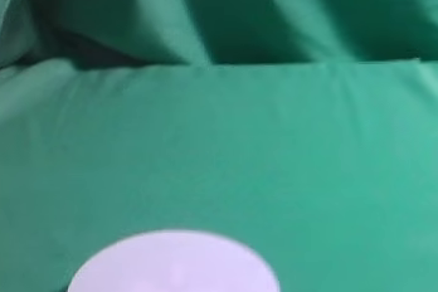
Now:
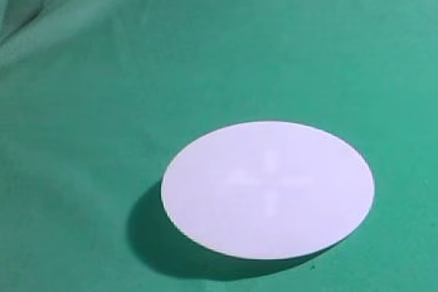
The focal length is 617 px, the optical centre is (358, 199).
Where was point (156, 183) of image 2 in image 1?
[60, 291]
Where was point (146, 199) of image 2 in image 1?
out of view
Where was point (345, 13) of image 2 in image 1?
[263, 124]
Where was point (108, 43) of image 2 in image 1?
[22, 140]
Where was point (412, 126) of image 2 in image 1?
[319, 240]
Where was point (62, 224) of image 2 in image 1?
out of view
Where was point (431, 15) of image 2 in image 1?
[342, 132]
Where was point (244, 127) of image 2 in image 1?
[156, 236]
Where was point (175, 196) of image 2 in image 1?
out of view
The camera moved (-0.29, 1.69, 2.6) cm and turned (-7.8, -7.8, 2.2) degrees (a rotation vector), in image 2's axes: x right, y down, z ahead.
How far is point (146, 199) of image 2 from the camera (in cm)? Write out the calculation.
Same point in image 1: out of view, so can't triangulate
Depth by eye ≈ 35.9 cm
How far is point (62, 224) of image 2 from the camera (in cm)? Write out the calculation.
Same point in image 1: out of view, so can't triangulate
Depth by eye ≈ 34.6 cm
